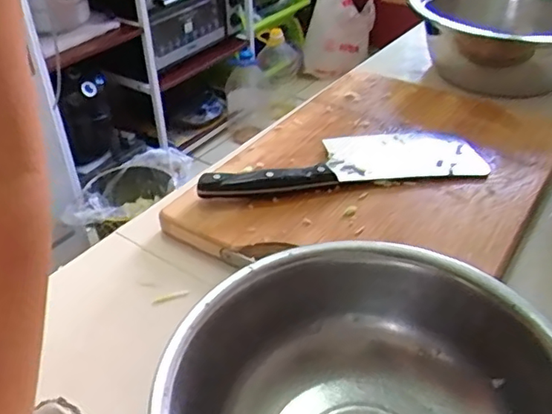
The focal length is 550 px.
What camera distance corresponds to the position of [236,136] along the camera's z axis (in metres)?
2.051

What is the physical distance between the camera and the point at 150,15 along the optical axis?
1713 millimetres

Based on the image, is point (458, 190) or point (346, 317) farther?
point (458, 190)

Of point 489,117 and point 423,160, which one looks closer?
point 423,160

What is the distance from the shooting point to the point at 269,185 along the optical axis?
51.0 cm

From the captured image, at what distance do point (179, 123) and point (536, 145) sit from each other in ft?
5.169

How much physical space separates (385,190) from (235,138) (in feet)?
5.159

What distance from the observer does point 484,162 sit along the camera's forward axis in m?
0.549

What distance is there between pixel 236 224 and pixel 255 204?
3.0 cm

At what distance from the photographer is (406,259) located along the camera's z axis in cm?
37.1

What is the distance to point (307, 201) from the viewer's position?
1.645ft

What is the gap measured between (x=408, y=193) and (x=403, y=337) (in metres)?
0.177

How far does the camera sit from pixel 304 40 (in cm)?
248.9

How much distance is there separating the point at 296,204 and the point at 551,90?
0.444m

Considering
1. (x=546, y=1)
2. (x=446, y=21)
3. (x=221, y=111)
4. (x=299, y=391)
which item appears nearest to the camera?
(x=299, y=391)

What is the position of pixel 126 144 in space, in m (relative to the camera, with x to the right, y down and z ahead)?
(-0.485, -0.203, 1.799)

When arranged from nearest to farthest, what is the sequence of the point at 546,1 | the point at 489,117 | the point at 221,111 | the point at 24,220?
the point at 24,220, the point at 489,117, the point at 546,1, the point at 221,111

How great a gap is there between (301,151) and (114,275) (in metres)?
0.229

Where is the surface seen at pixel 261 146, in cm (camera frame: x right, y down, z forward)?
(-1.5, -6.5, 58.9)

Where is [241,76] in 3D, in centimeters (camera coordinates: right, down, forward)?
(-12.6, -47.1, 199.6)

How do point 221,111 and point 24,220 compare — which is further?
point 221,111

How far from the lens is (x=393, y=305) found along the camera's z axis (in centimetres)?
37.5

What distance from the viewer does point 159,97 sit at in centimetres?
180.8
